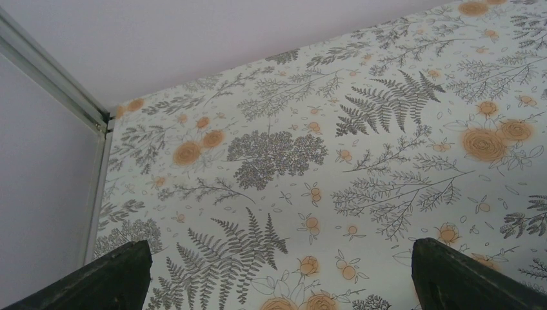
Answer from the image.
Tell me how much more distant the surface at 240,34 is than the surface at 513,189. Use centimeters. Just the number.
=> 16.5
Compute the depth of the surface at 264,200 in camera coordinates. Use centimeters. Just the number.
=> 32.6
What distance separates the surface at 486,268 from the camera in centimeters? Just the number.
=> 6.7
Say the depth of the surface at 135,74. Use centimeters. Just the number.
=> 46.0
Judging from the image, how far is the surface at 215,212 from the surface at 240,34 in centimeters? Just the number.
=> 28.4
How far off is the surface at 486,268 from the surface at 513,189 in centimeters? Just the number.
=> 28.4
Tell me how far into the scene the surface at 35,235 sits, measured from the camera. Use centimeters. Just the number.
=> 32.9
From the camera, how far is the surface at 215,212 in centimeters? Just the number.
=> 33.0
